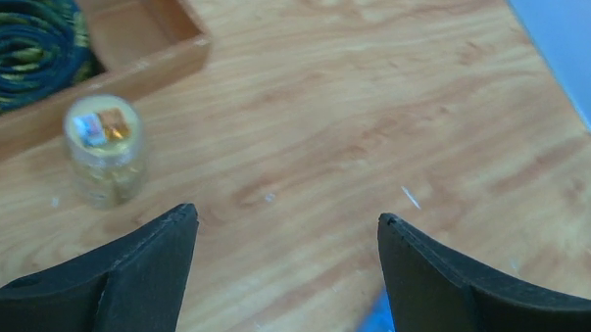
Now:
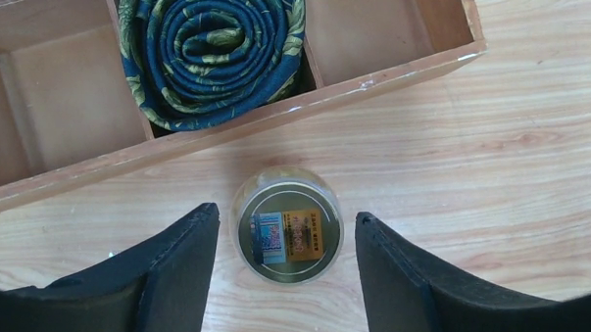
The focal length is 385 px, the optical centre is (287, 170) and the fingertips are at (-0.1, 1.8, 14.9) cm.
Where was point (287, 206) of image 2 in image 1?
[98, 108]
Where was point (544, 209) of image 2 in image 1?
[294, 136]
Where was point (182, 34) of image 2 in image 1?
out of view
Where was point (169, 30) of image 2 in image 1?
out of view
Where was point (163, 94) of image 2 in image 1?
out of view
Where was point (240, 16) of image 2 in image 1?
[37, 38]
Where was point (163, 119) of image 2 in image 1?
out of view
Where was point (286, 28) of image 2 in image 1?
[73, 35]
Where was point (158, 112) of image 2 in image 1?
out of view
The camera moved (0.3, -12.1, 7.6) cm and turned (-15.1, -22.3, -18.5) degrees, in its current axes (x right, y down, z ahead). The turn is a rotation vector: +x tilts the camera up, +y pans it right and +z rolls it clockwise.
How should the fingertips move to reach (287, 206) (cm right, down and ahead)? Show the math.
Same point in image 1: (98, 108)
Lens distortion: small
Without the rotation = (98, 108) rotated by (15.1, 22.3, 18.5) degrees = (295, -26)
Disparity in y = -26 - 206 = -232 px
Pixels from centre = -26 - 170 = -196 px
Depth = (focal length × move down - pixels from centre × move ahead) / disparity = (385 × (-12.1) - (-196) × 7.6) / (-232) = (-4658.5 - (-1489.6)) / (-232) = -3168.9 / (-232) = 13.7 cm
Right of the camera = (x - centre x) × depth / focal length = (287 - 287) × 13.7 / 385 = 0.0 cm
Down from the camera = (y - centre y) × depth / focal length = (206 - 170) × 13.7 / 385 = 1.3 cm
Offset = (right, down, depth) - fingertips = (0.0, 1.3, 13.7) - (-0.1, 1.8, 14.9) = (0.1, -0.5, -1.2) cm
Would the fingertips close on that exact spot? maybe
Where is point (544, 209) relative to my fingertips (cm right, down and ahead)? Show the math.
Same point in image 1: (294, 136)
Lens distortion: small
Without the rotation = (294, 136) rotated by (15.1, 22.3, 18.5) degrees = (488, 52)
Disparity in y = 52 - 209 = -157 px
Pixels from centre = 52 - 170 = -118 px
Depth = (focal length × move down - pixels from centre × move ahead) / disparity = (385 × (-12.1) - (-118) × 7.6) / (-157) = (-4658.5 - (-896.8)) / (-157) = -3761.7 / (-157) = 24.0 cm
Right of the camera ≈ 16.3 cm
Down from the camera ≈ 2.5 cm
Offset = (right, down, depth) - fingertips = (16.3, 2.5, 24.0) - (-0.1, 1.8, 14.9) = (16.4, 0.7, 9.1) cm
Would the fingertips close on that exact spot? no
